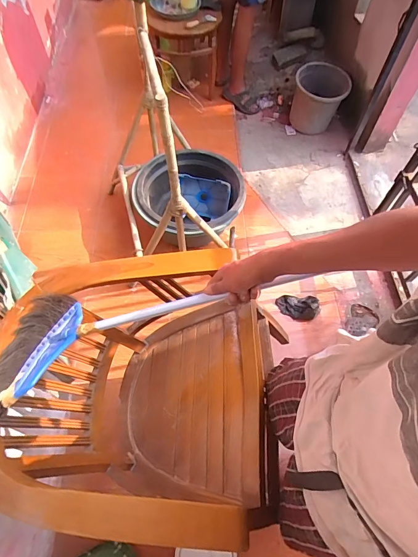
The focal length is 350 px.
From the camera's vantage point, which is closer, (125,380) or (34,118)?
(125,380)

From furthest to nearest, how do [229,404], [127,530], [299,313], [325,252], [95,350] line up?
[299,313] > [95,350] > [229,404] > [127,530] > [325,252]

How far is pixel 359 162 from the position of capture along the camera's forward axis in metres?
2.284

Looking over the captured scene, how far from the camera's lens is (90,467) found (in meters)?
0.842

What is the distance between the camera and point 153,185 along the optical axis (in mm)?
1873

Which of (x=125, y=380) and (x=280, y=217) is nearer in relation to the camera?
(x=125, y=380)

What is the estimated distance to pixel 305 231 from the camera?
206.4 cm

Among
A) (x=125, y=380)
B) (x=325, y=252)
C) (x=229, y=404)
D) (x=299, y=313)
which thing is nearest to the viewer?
(x=325, y=252)

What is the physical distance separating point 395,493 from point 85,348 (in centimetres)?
87.1

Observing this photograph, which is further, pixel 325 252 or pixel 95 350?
pixel 95 350

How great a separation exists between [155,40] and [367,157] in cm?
165.4

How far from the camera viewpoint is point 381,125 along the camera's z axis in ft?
7.101

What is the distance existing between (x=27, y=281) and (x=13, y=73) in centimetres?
180.6

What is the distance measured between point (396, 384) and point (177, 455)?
0.769 metres

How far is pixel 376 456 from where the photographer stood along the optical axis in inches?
14.58

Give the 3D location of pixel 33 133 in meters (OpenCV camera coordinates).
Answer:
(-1.194, -0.988, 2.357)

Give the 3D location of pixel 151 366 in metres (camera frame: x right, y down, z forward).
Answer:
(-0.185, 0.285, 1.114)

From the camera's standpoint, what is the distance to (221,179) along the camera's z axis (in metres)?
1.799

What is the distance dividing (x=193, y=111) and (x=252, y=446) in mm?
2093

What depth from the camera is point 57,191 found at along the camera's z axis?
2144 mm

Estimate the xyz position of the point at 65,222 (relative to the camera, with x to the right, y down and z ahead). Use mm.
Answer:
(-843, -332, 2038)

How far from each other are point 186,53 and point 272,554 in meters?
2.914

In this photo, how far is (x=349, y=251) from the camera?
480 mm
